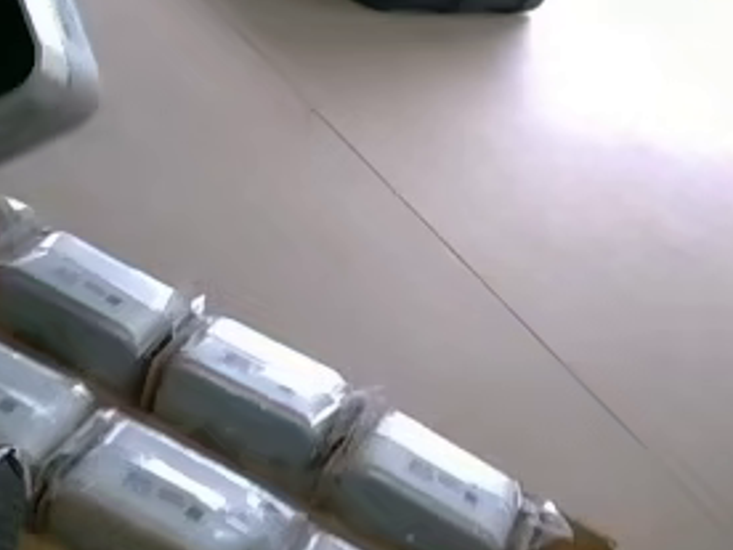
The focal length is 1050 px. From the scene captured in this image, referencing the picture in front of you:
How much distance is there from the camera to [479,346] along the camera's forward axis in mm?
359

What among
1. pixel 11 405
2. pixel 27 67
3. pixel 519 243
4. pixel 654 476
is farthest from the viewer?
pixel 519 243

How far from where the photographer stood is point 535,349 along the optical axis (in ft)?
1.21

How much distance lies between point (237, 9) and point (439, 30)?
111 millimetres

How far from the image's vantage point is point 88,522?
0.674 feet

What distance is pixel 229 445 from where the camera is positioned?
244 millimetres

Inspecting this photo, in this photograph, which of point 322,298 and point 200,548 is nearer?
point 200,548

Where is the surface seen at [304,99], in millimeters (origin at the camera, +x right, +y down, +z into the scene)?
(-26, -72, 445)

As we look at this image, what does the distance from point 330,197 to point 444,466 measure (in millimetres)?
170

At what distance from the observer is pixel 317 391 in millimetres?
250

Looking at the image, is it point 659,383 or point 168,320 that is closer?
point 168,320

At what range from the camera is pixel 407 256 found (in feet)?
1.26

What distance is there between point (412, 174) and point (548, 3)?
23.4cm

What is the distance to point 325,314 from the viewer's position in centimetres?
34.3

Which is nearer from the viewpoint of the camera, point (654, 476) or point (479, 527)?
point (479, 527)

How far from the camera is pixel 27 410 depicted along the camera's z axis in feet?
0.70

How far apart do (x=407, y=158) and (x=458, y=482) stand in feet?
0.71

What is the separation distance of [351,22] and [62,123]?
0.34 m

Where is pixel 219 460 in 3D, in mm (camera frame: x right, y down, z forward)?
(-35, 43, 241)

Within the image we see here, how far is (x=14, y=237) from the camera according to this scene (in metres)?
0.25

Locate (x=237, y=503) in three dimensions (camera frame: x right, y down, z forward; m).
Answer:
(-0.027, 0.048, 0.214)

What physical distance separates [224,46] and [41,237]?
221mm

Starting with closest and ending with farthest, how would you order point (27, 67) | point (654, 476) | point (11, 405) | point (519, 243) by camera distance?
point (27, 67), point (11, 405), point (654, 476), point (519, 243)
